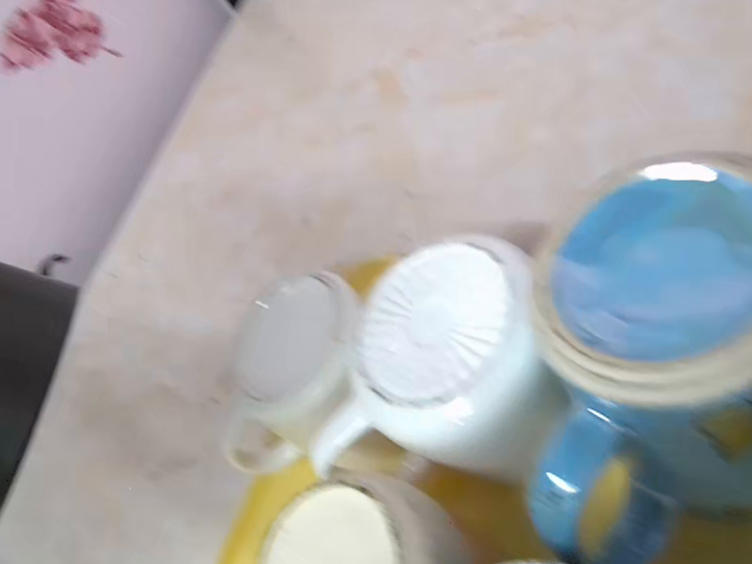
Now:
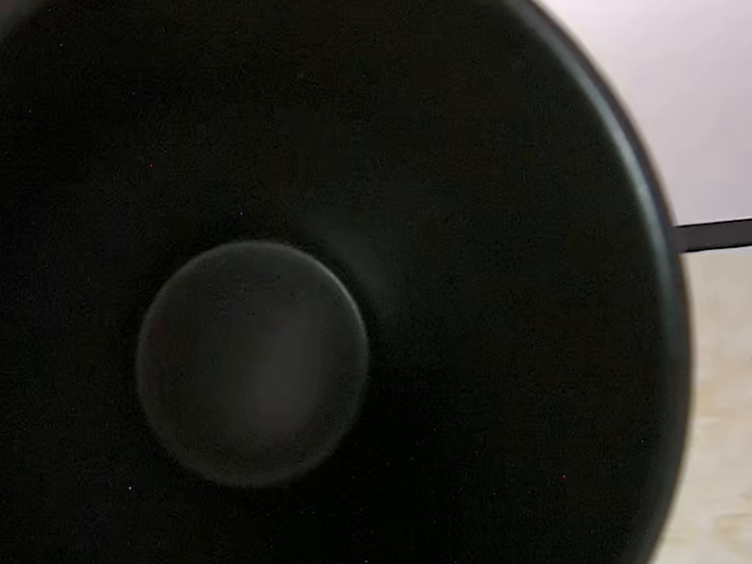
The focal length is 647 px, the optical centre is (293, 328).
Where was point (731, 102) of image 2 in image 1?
out of view
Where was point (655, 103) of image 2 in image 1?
out of view
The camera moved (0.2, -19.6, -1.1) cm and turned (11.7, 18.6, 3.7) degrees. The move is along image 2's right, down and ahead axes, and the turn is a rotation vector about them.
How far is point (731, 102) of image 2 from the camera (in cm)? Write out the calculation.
Match in image 1: out of view, so can't triangulate
Estimated depth ≈ 43.7 cm
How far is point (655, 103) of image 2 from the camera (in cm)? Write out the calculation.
Match in image 1: out of view, so can't triangulate
Estimated depth ≈ 45.4 cm
